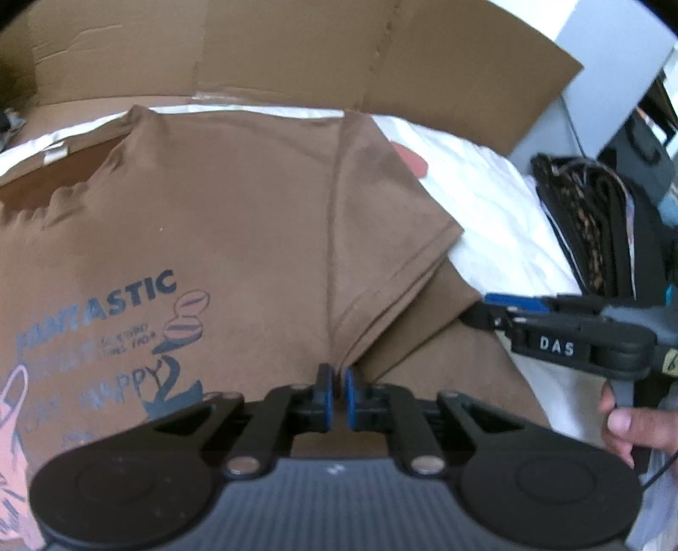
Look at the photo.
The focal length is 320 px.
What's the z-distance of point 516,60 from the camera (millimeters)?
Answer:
230
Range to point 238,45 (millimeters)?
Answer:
254
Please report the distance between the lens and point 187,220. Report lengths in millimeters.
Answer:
181
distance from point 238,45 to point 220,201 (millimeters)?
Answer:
226
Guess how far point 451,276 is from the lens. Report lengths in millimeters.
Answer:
210
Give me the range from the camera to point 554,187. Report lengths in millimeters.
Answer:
323
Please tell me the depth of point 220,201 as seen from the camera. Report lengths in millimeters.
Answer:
195
